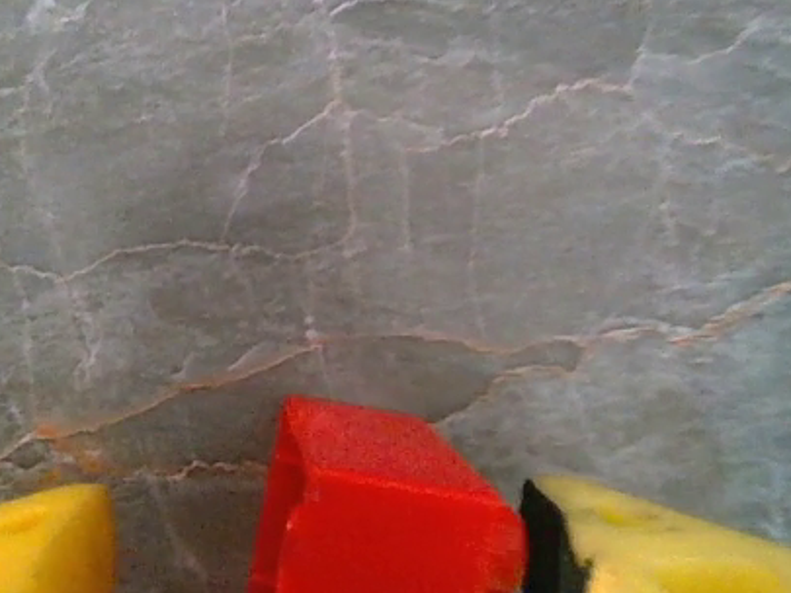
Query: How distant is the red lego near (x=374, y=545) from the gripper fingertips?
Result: roughly 2.5 cm
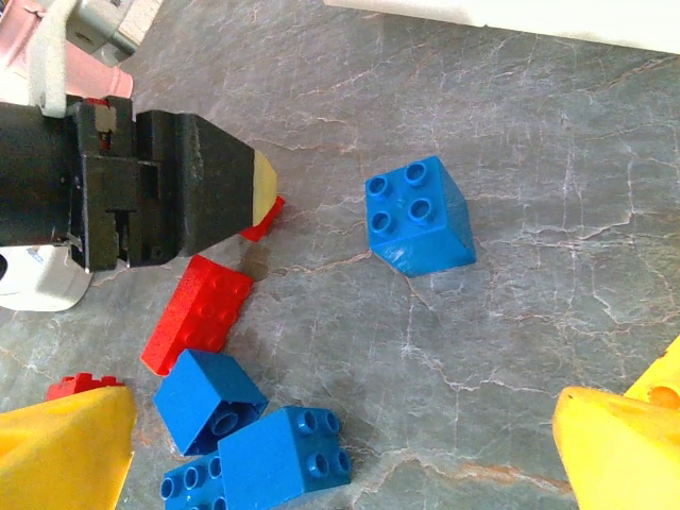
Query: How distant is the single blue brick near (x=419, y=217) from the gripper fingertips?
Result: roughly 8.0 cm
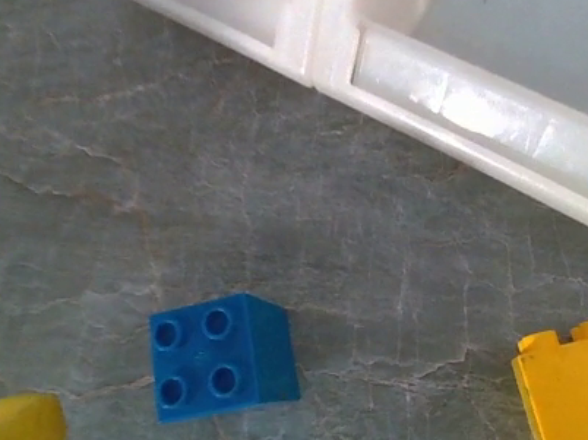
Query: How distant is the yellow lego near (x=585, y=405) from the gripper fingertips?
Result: roughly 8.3 cm
